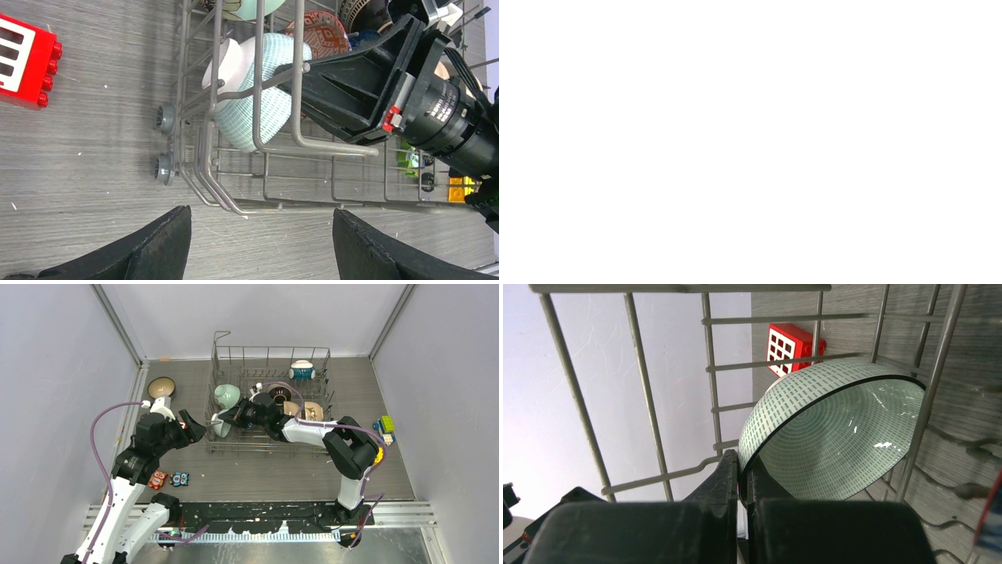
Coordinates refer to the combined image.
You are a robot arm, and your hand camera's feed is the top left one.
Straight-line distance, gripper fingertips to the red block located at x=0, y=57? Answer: 25.9 cm
